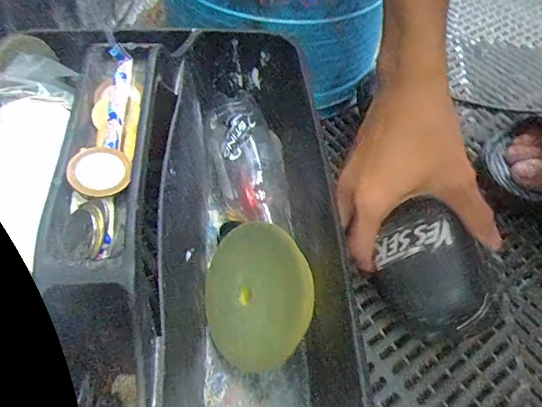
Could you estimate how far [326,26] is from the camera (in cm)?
40.2

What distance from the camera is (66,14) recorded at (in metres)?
0.461

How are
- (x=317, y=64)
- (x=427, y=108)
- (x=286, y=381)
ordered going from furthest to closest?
(x=317, y=64)
(x=286, y=381)
(x=427, y=108)

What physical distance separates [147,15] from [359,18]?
340 millimetres

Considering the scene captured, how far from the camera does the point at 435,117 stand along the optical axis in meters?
0.289

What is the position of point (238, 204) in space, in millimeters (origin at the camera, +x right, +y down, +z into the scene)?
(-29, 1, 398)

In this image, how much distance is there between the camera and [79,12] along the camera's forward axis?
0.503 meters

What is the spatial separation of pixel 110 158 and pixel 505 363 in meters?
0.331

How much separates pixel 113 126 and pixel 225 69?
7.75 inches

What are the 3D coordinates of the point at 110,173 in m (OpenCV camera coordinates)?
(-0.078, -0.015, 0.212)

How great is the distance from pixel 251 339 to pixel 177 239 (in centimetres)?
11.6

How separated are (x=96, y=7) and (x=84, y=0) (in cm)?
3.1

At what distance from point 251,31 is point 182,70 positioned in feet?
0.274

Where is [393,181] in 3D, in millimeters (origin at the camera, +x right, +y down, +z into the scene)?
(84, -15, 299)

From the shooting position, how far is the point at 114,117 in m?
0.235

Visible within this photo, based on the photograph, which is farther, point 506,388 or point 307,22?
point 307,22

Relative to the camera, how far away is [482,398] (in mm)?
330

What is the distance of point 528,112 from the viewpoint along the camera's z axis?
52.5cm

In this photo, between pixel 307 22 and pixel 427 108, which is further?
pixel 307 22

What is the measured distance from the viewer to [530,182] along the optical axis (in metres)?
0.433

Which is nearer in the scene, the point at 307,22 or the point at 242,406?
the point at 242,406

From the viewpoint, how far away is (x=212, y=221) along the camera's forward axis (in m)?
0.390

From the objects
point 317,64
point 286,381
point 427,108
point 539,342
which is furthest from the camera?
point 317,64
